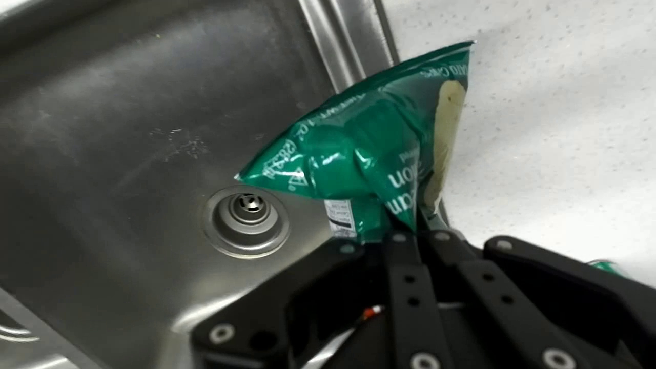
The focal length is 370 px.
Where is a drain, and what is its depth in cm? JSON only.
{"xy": [244, 214], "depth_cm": 52.0}
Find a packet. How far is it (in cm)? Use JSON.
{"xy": [354, 157], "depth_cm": 12.5}
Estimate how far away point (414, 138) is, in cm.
13.2
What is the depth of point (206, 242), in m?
0.50
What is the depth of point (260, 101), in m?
0.41
